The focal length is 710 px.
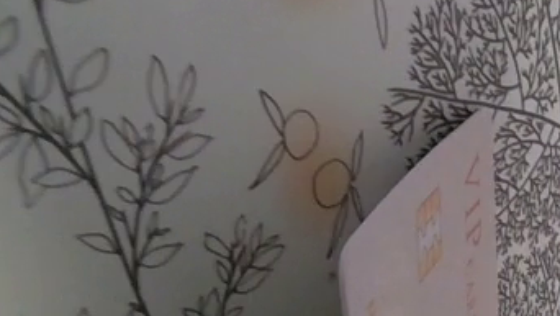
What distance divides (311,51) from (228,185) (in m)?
0.020

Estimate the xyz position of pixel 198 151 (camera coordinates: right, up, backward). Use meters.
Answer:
(-0.009, 0.001, -0.082)

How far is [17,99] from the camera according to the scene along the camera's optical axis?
70 mm

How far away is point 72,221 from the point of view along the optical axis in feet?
0.246

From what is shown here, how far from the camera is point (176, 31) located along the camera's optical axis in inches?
3.09

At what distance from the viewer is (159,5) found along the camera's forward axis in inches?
3.03

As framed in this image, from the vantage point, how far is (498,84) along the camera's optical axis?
0.114 metres

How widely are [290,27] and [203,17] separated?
0.012 m

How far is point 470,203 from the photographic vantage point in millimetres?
113

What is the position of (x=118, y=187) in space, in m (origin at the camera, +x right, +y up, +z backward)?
(-0.017, -0.003, -0.077)

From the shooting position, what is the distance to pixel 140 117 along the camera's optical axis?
77 millimetres

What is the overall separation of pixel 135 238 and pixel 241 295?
0.056 feet

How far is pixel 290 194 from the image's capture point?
0.300 feet

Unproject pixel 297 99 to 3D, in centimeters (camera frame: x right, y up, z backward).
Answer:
(0.2, 0.7, -9.0)

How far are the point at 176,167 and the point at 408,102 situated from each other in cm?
3.8

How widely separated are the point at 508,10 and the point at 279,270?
5.7 cm

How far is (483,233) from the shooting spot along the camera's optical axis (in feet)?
0.383
